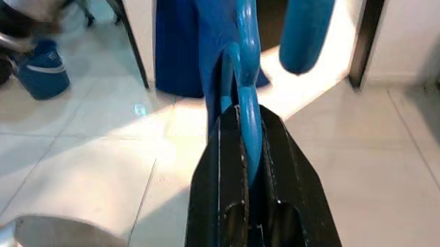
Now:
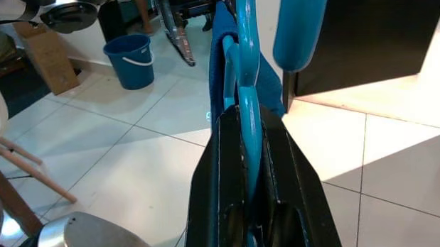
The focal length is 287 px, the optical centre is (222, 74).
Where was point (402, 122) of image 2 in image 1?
[304, 79]
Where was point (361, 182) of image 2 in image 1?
hidden
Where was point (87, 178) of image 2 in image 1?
[15, 203]
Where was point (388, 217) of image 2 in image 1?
hidden
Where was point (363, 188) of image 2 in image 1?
hidden
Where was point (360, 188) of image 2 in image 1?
hidden
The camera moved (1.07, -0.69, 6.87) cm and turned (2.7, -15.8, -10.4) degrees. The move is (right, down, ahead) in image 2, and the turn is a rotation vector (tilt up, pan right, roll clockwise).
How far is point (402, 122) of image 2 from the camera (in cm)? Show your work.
Same point in image 1: (304, 79)
Lens distortion: small
Without the rotation = (304, 79) rotated by (-2.7, 15.8, 10.4) degrees = (396, 119)
Parallax in x = 396 - 402 = -6 px, too small to triangulate
Depth ≈ 116.3 cm
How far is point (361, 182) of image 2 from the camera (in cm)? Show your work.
Same point in image 1: hidden, so can't triangulate
Depth ≈ 102.4 cm
